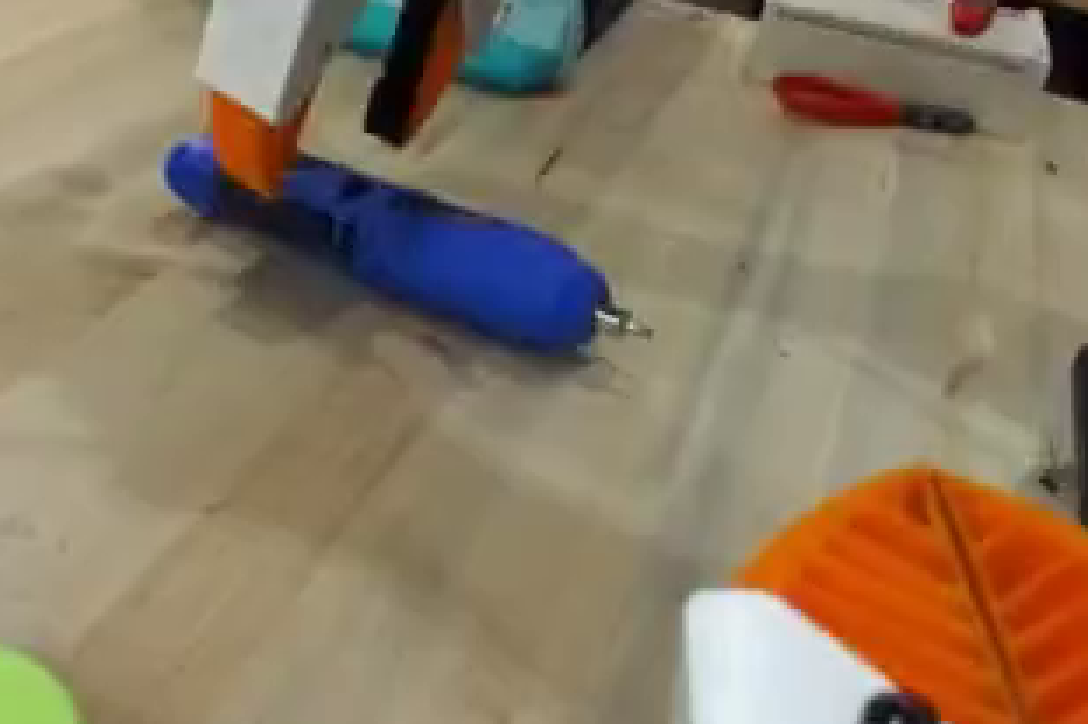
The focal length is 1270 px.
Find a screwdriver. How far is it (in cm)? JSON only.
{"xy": [467, 267], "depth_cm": 50.0}
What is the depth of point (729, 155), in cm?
72.0
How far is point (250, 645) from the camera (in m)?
0.366
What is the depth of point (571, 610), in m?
0.399
